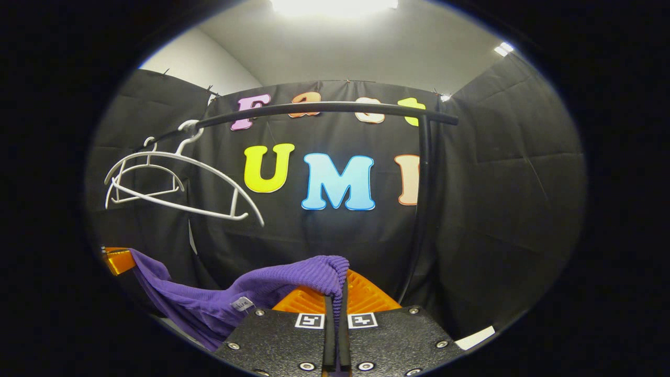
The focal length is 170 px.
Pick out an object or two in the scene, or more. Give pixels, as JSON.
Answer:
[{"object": "purple garment", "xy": [209, 298]}]

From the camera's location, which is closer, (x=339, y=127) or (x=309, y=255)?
(x=309, y=255)

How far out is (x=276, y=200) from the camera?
86.0 cm

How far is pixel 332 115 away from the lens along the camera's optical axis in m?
0.93

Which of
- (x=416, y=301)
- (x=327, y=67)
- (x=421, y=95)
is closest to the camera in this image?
(x=416, y=301)

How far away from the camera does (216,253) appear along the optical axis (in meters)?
0.81

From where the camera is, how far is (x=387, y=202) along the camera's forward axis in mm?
841

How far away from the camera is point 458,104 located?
0.69m

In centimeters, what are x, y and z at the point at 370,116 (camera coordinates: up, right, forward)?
(53.3, 21.2, 92.2)

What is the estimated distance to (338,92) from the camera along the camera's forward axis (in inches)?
37.45

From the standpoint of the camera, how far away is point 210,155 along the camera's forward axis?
896 millimetres

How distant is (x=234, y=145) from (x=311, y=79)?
7.742ft

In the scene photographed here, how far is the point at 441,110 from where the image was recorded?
892mm

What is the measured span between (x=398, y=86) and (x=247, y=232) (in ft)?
4.93

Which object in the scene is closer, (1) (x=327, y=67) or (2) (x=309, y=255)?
(2) (x=309, y=255)

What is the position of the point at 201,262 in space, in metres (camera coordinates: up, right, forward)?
(-0.558, -0.949, 0.799)

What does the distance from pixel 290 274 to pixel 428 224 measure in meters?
0.93

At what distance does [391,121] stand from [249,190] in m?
0.97
